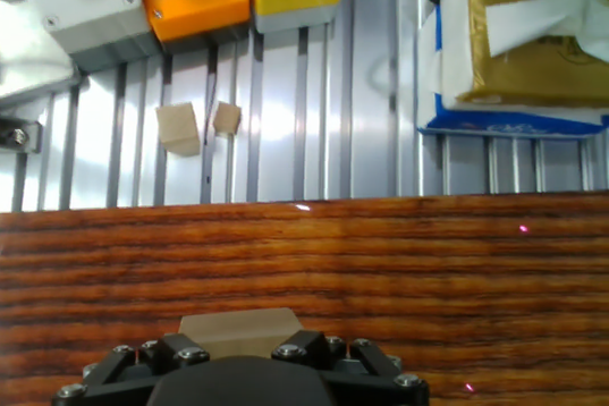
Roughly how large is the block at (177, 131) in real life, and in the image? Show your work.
Real size ~ 4.2 cm
Edges: (173, 106), (182, 154)
Size in the image = sqrt((182 - 173)**2 + (154 - 106)**2) = 49 px
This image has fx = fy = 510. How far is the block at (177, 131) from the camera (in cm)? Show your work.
Depth = focal length * real size / size in the image = 510 * 4.2 / 49 = 43.7 cm
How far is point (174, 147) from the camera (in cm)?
42.8
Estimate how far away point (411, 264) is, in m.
0.426
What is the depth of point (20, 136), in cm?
43.6
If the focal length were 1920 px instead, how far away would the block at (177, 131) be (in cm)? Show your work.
Depth = focal length * real size / size in the image = 1920 * 4.2 / 49 = 164.6 cm
